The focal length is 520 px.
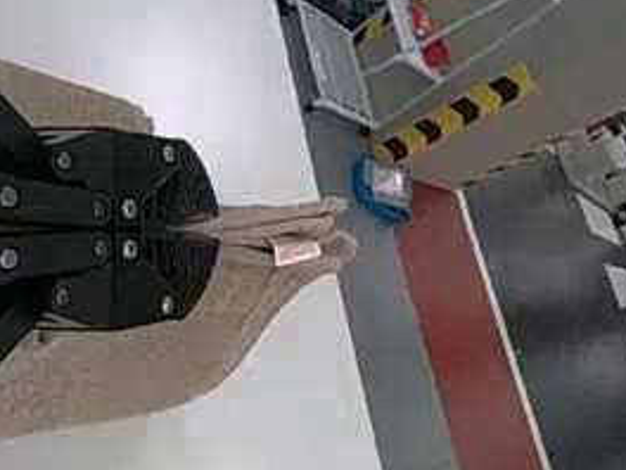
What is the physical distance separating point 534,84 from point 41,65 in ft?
6.47

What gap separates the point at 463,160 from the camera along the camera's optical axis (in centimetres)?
255.2

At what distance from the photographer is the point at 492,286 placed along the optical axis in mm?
2976

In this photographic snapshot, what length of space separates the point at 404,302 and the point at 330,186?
60.2cm

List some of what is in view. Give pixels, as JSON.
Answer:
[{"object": "towel", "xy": [167, 359]}]

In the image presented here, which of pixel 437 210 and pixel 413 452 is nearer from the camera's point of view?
pixel 413 452

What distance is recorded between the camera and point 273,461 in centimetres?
40.6

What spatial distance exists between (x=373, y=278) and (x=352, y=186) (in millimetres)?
410

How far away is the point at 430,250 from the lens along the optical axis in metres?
2.60

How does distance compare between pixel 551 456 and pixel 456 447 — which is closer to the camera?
pixel 456 447

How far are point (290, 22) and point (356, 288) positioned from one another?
123.2 cm

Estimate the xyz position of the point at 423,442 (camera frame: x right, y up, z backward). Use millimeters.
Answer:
(431, -808, -1971)

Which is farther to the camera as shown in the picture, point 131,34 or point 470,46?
point 470,46

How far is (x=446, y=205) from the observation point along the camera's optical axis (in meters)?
2.98

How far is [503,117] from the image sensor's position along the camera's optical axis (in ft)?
7.17

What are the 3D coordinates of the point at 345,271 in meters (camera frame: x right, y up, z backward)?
(0.130, -0.142, -2.008)

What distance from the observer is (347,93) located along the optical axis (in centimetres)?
228.8

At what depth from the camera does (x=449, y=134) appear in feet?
7.34
